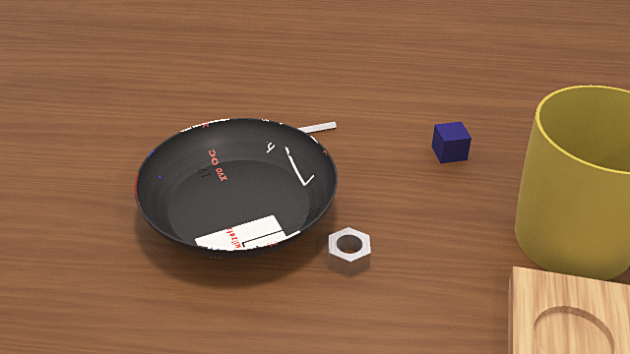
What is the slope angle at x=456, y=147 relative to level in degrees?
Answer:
90
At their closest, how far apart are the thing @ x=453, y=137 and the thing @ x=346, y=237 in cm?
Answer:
10.6
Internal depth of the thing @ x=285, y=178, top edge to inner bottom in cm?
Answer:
2.4
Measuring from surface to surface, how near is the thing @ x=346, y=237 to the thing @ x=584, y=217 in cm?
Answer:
9.7
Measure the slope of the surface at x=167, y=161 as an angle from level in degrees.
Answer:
55
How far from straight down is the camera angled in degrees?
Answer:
50
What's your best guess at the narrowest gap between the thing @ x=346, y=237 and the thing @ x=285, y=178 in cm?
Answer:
1.0
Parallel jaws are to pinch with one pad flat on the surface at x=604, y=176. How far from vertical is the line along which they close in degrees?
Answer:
90
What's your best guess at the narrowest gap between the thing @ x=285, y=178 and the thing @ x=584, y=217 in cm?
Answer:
11.5
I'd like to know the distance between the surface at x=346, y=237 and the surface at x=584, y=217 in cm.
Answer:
14.1
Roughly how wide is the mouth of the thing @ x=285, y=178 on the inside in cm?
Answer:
12.9
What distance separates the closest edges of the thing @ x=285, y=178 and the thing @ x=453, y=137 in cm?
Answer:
8.8
